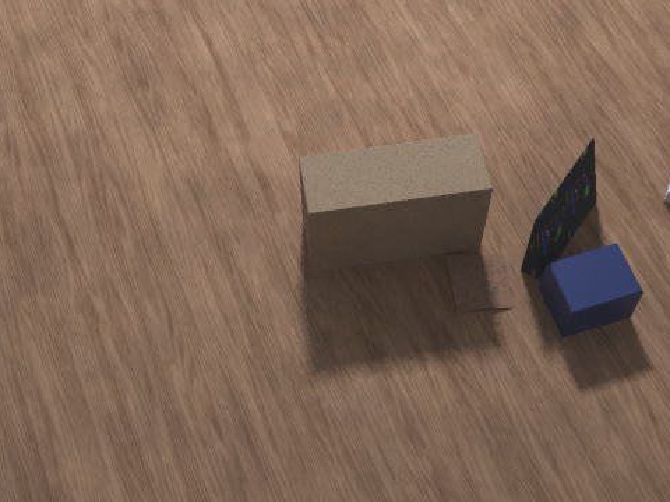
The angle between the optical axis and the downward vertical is 30 degrees.
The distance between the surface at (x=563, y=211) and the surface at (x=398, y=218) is 6 inches.
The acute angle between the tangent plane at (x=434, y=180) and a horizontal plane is 0 degrees.
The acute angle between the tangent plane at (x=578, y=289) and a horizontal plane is 0 degrees.
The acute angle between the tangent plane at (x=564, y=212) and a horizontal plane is 76 degrees.
